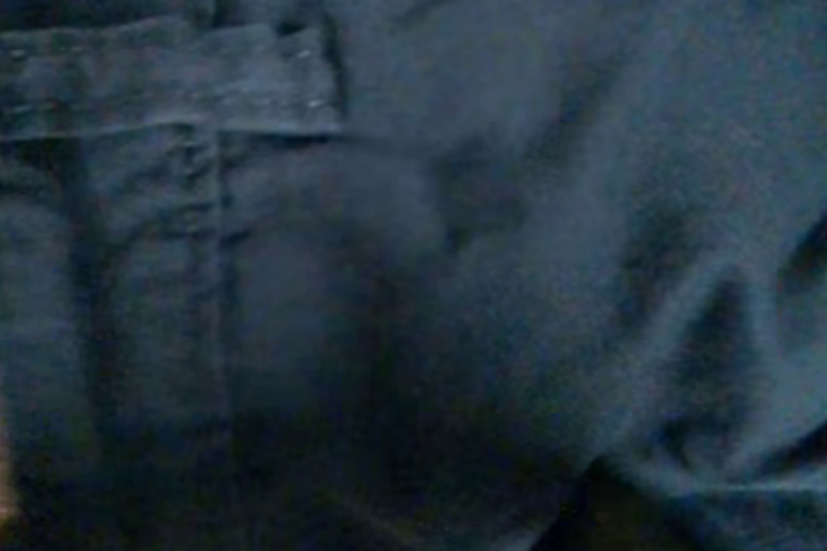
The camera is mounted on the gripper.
sideways and up-down fingertip shift to the dark garment at x=501, y=153: 2.6 centimetres right / 3.3 centimetres up
the dark garment at x=501, y=153 forward distance from tips along the gripper's pointing direction: 4.0 centimetres
